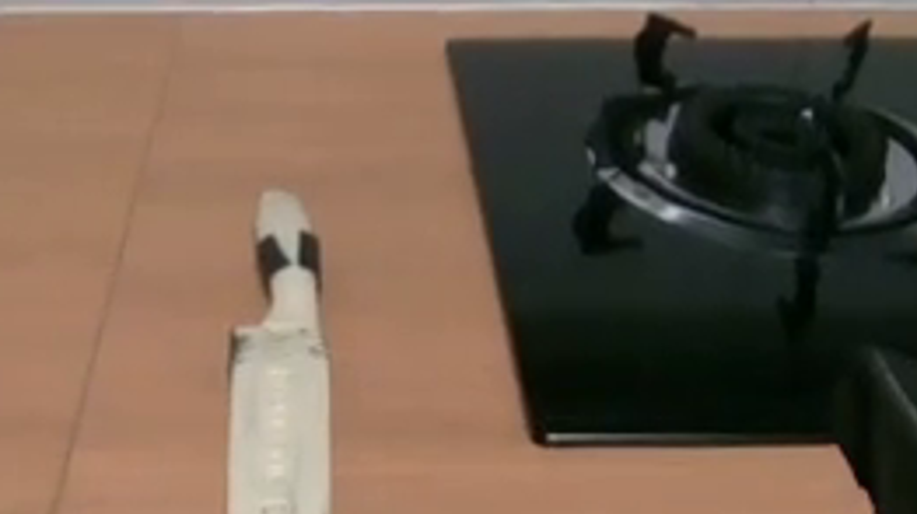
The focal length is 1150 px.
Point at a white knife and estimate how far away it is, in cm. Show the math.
Position in the image: (281, 417)
Edges: (232, 396), (327, 396)
Apparent size = 327 - 232 = 95 px
Real size ~ 3.9 cm
Distance from the camera = focal length * real size / apparent size = 1150 * 3.9 / 95 = 47.2 cm
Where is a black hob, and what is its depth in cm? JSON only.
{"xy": [782, 204], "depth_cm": 60.8}
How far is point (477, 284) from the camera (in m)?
0.559
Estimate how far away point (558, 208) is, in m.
0.606
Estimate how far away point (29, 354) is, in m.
0.515
